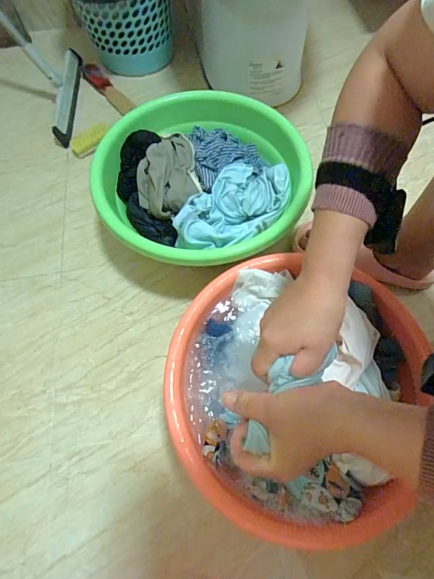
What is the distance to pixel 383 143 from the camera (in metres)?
0.298

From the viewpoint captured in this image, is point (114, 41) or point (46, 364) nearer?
point (46, 364)

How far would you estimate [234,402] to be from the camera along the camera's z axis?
1.093 ft

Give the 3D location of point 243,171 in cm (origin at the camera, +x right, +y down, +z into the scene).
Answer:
(5.1, -21.2, 59.9)

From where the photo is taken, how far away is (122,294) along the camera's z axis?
0.625 m

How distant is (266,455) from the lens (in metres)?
0.310

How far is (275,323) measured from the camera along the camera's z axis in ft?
1.119

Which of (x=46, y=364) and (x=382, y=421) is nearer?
(x=382, y=421)

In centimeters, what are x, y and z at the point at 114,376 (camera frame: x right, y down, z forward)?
(-15.8, 13.4, 57.2)

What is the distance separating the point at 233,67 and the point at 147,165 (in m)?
0.441

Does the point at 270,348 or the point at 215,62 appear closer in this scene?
the point at 270,348

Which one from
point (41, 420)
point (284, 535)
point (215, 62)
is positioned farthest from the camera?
point (215, 62)

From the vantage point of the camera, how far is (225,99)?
630 mm

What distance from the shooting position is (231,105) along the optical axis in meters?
0.633

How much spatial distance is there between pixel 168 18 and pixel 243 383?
31.13 inches

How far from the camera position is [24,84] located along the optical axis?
83.9cm

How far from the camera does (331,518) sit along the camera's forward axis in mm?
390

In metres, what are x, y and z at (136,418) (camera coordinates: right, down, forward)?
(-0.118, 0.190, 0.547)

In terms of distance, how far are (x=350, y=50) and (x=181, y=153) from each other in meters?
0.673

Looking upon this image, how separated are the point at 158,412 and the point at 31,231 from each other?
42.1 cm

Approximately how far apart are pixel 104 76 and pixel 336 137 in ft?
2.387

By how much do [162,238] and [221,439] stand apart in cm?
32.7

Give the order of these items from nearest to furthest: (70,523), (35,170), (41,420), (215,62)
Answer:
1. (70,523)
2. (41,420)
3. (35,170)
4. (215,62)
